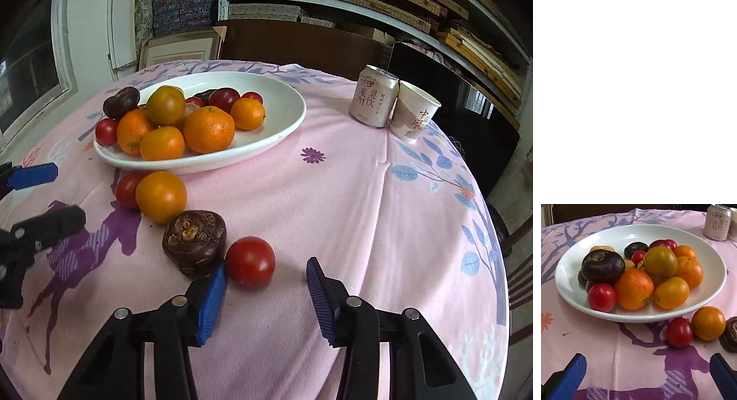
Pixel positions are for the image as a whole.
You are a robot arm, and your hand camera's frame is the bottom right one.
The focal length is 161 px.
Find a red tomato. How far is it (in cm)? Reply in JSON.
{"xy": [679, 332], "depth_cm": 15.3}
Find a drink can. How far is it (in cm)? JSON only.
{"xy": [717, 222], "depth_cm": 31.4}
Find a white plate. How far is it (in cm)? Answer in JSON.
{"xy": [571, 285], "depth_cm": 20.6}
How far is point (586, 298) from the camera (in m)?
0.198
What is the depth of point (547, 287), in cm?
22.5
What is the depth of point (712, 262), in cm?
23.3
